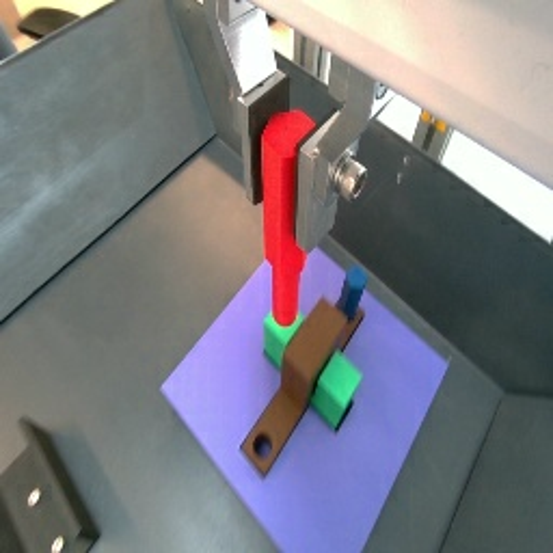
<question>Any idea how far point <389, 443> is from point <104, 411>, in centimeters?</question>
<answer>33.3 cm</answer>
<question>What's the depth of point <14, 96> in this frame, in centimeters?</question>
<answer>45.2 cm</answer>
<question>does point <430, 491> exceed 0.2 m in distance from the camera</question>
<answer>Yes</answer>
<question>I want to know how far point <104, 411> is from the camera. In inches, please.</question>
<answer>16.2 in</answer>
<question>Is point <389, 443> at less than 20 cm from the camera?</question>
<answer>No</answer>
